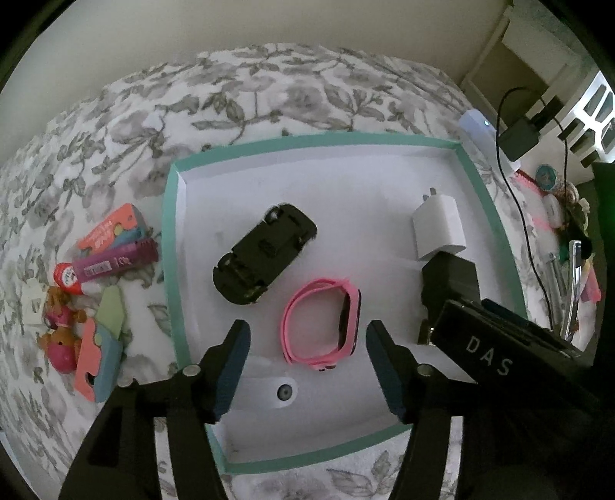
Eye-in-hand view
(1) Put a dot at the midpoint of the black toy car and the pink watch: is the pink watch to the dot's right or left?
Solution: right
(2) In a swap of the black toy car and the pink watch, is the pink watch's trip across the image toward the right or left?
Solution: left
